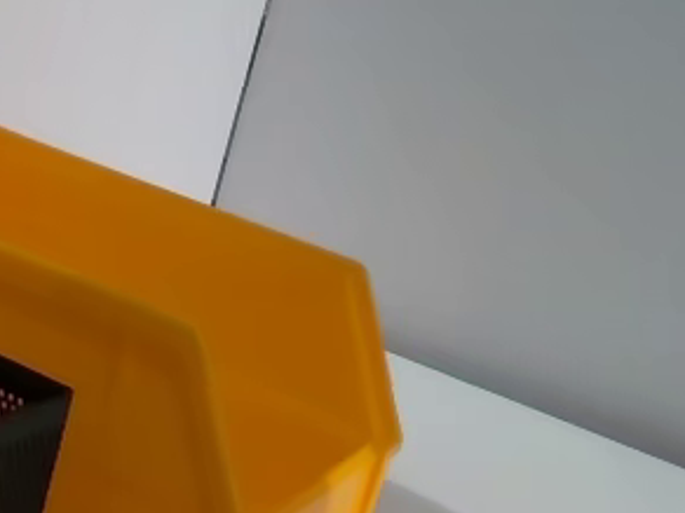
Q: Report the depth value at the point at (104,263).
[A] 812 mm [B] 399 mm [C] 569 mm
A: C
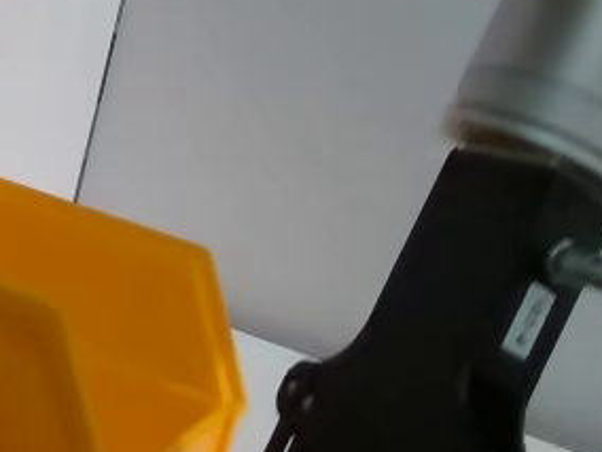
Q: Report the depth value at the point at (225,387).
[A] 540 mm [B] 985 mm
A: A
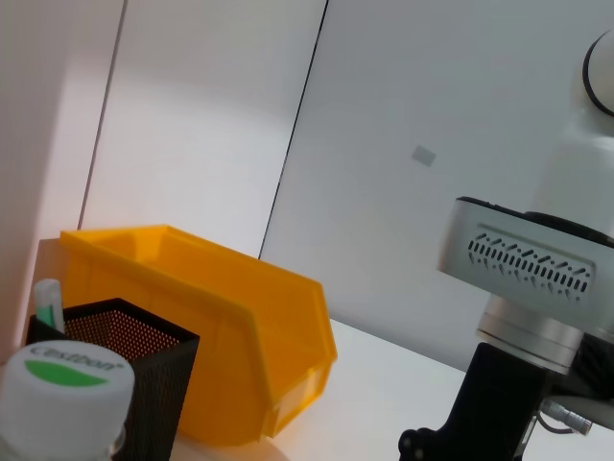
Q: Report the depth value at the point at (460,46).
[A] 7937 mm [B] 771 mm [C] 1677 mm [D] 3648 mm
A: B
